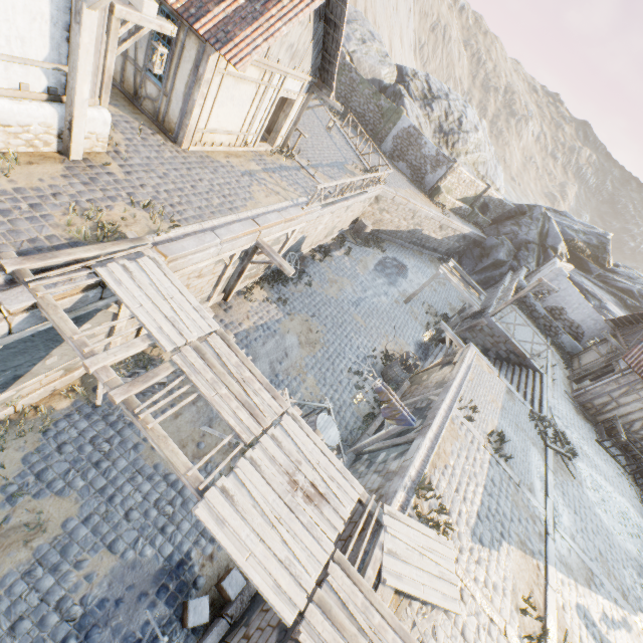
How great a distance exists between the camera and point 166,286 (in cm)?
634

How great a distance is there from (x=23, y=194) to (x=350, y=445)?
10594 mm

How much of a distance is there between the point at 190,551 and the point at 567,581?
367 inches

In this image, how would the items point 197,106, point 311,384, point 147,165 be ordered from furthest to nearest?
point 311,384, point 197,106, point 147,165

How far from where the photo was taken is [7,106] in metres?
5.92

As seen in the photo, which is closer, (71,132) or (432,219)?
(71,132)

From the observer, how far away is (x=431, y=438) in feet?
27.9

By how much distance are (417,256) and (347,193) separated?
1328cm

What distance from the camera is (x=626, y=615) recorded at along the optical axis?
8703 millimetres

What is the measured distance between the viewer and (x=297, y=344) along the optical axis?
1261 centimetres

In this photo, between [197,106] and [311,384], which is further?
[311,384]

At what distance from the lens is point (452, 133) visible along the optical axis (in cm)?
3117

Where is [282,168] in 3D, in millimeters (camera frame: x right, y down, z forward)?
(-1635, -6475, 13586)

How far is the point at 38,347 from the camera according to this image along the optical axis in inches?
231

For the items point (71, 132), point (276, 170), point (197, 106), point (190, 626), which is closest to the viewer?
point (190, 626)

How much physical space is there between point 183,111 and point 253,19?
119 inches

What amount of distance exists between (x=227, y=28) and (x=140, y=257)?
21.4ft

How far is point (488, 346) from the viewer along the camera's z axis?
17781 millimetres

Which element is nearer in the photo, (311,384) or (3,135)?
(3,135)

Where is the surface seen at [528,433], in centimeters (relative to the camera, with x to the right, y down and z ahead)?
(766, 414, 1188)

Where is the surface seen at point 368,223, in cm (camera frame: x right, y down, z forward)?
(314, -659, 2164)

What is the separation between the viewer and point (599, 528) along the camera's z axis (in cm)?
1059

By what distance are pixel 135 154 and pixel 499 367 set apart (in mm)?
18225
